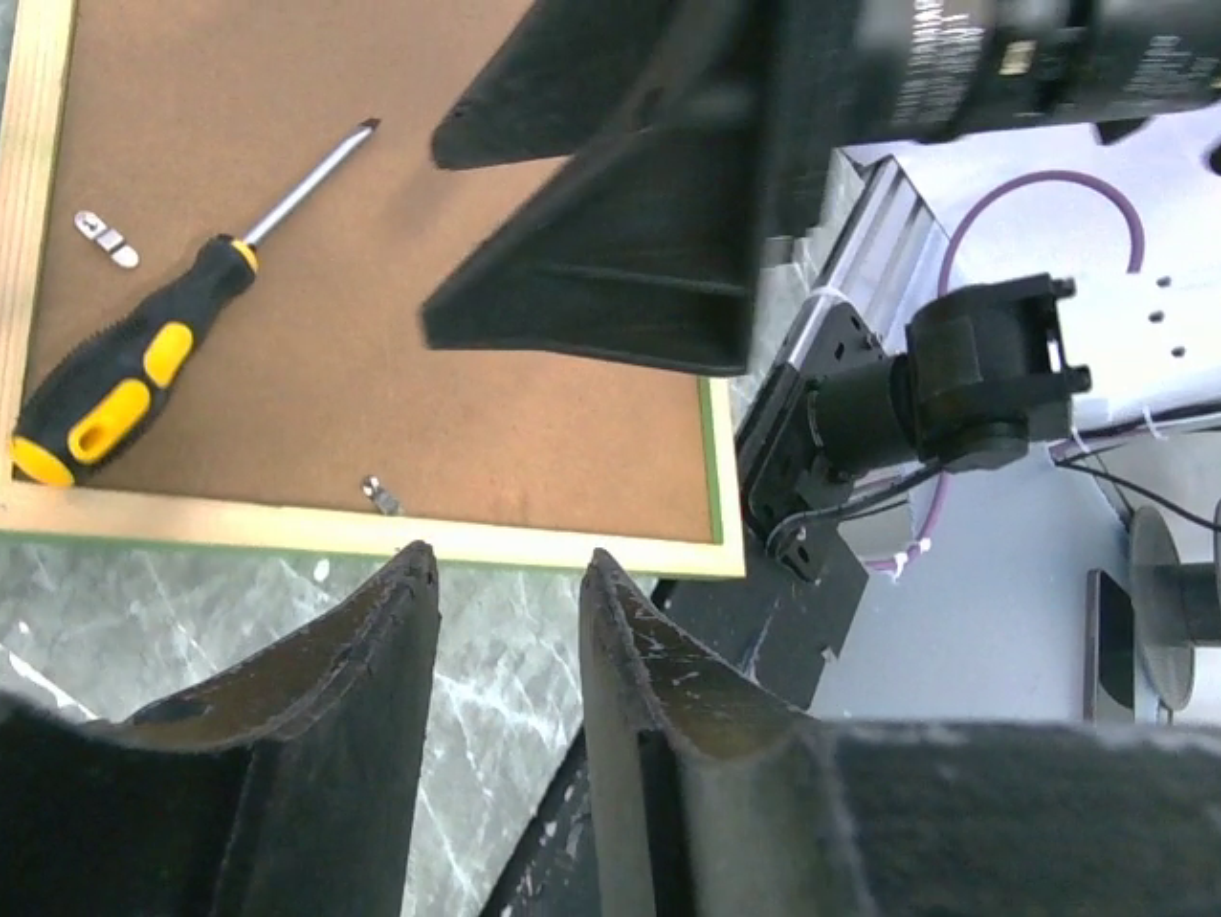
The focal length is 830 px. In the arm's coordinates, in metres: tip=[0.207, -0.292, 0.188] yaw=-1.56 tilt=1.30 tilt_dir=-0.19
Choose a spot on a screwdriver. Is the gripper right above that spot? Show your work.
Screwdriver: at (96, 401)
Where the gripper would land: (227, 653)
Error right in the image: about -0.059 m
Error up in the image: about 0.063 m
Image right, in the arm's axes = (cos(yaw), sin(yaw)) = (cos(-1.56), sin(-1.56)) = (0.011, -1.000)
Image up, in the arm's axes = (-sin(yaw), cos(yaw)) = (1.000, 0.011)
Move = error right * image right + error up * image up = -0.059 * (0.011, -1.000) + 0.063 * (1.000, 0.011) = (0.062, 0.060) m
Goal = tip + move = (0.207, -0.292) + (0.062, 0.060) = (0.269, -0.232) m
Length of the move = sqrt(0.062^2 + 0.060^2) = 0.086 m
Lined up (within 0.02 m)? 0.086 >= 0.02, so no
